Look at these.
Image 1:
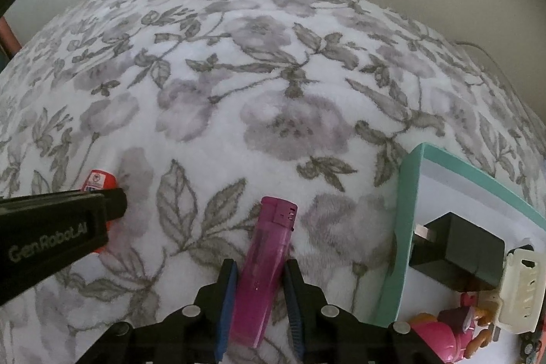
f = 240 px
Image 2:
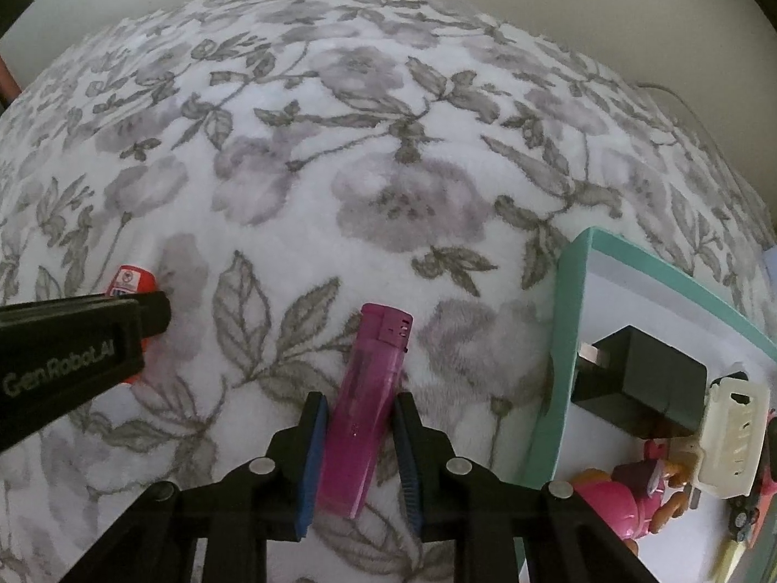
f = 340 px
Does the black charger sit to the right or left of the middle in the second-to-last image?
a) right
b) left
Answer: a
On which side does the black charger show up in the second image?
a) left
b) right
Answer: b
